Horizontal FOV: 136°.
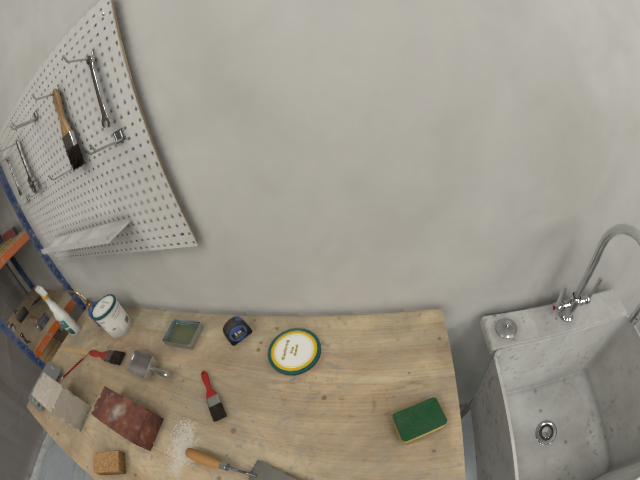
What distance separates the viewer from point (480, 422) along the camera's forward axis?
564mm

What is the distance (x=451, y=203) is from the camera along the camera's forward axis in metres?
0.471

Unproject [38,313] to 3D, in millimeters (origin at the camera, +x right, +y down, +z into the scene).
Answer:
(-1610, 420, 887)

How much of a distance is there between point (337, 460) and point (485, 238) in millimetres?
547

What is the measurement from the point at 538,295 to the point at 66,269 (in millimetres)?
1841

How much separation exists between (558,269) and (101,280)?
5.122 feet

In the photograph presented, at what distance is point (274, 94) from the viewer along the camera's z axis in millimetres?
396

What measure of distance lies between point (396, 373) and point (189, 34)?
790 mm

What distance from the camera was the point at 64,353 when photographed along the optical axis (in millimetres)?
702

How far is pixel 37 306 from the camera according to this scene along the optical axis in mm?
947

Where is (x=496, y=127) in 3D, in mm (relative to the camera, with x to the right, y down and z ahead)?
(306, -195, 369)

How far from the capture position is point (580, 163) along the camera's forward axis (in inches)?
14.05

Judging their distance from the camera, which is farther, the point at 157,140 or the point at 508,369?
the point at 508,369

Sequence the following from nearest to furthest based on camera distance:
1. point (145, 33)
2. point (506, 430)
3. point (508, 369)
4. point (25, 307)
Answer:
point (145, 33), point (506, 430), point (508, 369), point (25, 307)

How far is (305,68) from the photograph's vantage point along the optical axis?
1.198 ft

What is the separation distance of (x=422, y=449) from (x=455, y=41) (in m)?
0.711

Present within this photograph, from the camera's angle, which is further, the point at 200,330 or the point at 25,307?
the point at 25,307

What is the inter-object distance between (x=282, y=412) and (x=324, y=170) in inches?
20.14

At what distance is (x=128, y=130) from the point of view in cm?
42.8

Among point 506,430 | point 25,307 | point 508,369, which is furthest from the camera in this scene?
point 25,307

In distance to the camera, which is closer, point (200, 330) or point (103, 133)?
point (103, 133)

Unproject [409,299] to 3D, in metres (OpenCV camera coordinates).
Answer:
(0.225, 0.150, 0.641)

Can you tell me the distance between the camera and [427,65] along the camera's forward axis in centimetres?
33.4
